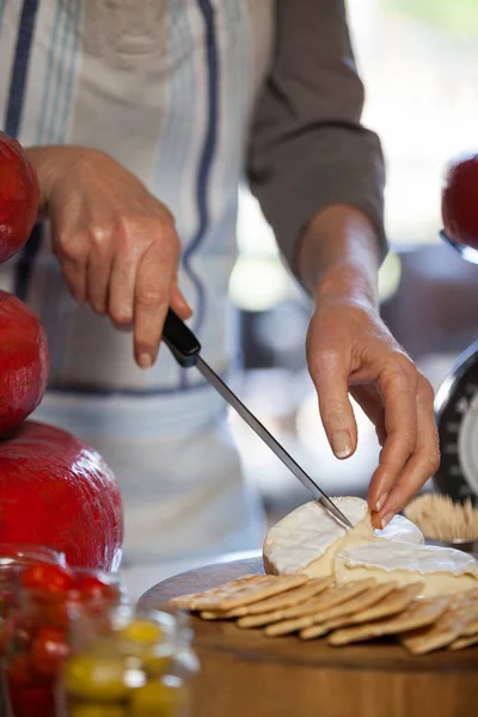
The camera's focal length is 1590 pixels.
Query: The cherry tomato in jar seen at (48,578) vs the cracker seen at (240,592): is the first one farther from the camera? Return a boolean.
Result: False
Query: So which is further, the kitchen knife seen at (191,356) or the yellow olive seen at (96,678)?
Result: kitchen knife
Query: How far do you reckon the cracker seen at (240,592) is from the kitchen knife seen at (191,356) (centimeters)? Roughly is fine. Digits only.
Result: 19
